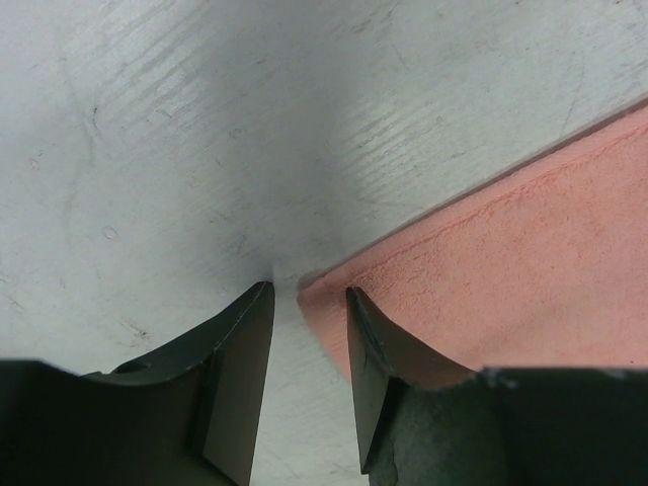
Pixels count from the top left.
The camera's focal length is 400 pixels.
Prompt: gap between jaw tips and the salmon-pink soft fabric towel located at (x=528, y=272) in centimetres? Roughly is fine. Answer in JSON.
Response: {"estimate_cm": 9}

